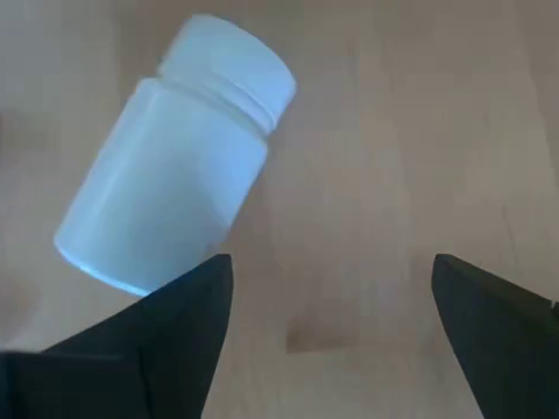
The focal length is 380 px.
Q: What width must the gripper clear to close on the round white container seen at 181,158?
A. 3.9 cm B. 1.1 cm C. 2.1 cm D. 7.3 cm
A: A.
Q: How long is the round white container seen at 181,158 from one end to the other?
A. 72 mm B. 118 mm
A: A.
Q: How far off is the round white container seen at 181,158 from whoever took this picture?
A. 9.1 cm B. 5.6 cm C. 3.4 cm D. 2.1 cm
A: A.
